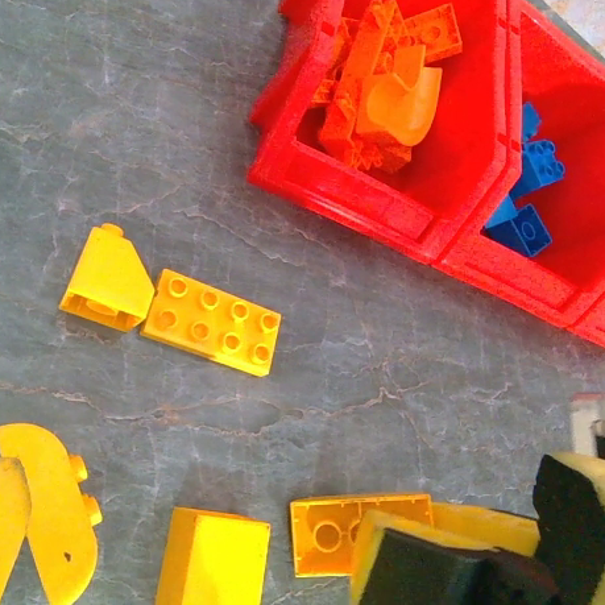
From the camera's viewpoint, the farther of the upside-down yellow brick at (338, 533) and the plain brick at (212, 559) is the upside-down yellow brick.
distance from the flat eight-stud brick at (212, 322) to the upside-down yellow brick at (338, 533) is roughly 11 cm
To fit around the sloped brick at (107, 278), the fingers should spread 3 cm.
